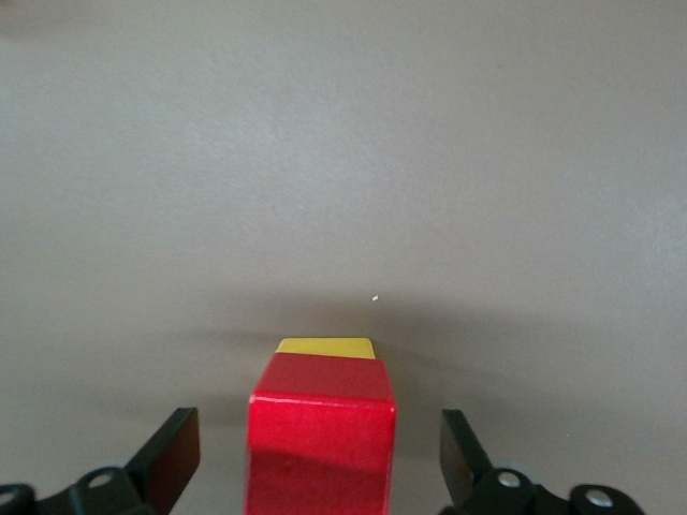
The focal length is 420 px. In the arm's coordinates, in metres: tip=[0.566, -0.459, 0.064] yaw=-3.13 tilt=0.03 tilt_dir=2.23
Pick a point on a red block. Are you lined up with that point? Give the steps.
Red block: pixel (323, 435)
Where the gripper would land: (320, 419)
Offset right in the image: about 0.002 m
Offset up in the image: about 0.004 m
Image right, in the arm's axes = (cos(yaw), sin(yaw)) = (cos(-3.13), sin(-3.13)) = (-1.000, -0.012)
Image up, in the arm's axes = (-sin(yaw), cos(yaw)) = (0.012, -1.000)
Move = offset right * image right + offset up * image up = 0.002 * (-1.000, -0.012) + 0.004 * (0.012, -1.000) = (-0.002, -0.004) m
Target = tip + move = (0.566, -0.459) + (-0.002, -0.004) = (0.564, -0.463) m
Length of the move = sqrt((-0.002)^2 + (-0.004)^2) = 0.004 m
Lined up (within 0.02 m)? 0.004 < 0.02, so yes
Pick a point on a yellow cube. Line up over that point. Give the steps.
Yellow cube: pixel (324, 348)
Where the gripper would land: (320, 419)
Offset right in the image: about -0.001 m
Offset up in the image: about 0.012 m
Image right, in the arm's axes = (cos(yaw), sin(yaw)) = (cos(-3.13), sin(-3.13)) = (-1.000, -0.012)
Image up, in the arm's axes = (-sin(yaw), cos(yaw)) = (0.012, -1.000)
Move = offset right * image right + offset up * image up = -0.001 * (-1.000, -0.012) + 0.012 * (0.012, -1.000) = (0.001, -0.012) m
Target = tip + move = (0.566, -0.459) + (0.001, -0.012) = (0.567, -0.471) m
Length of the move = sqrt(0.001^2 + (-0.012)^2) = 0.012 m
Lined up already (within 0.02 m)? 0.012 < 0.02, so yes
